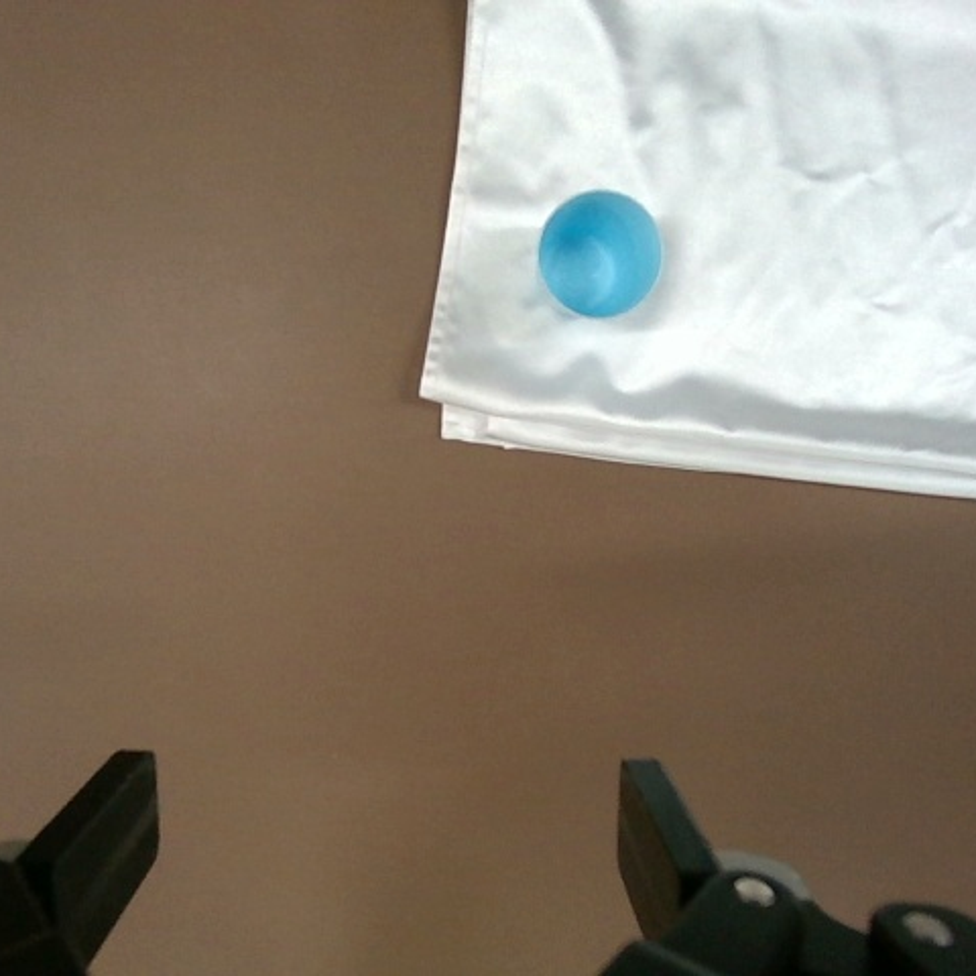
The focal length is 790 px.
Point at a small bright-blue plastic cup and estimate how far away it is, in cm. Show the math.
Pixel: (602, 249)
Edges: (600, 192), (600, 316)
Span in pixels = 316 - 192 = 124 px
Physical span ~ 7.3 cm
Depth = focal length * physical span / span in pixels = 790 * 7.3 / 124 = 46.5 cm
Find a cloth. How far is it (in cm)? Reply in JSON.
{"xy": [855, 171], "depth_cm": 53.8}
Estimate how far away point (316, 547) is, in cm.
58.5
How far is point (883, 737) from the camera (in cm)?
59.3
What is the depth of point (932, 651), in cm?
58.3
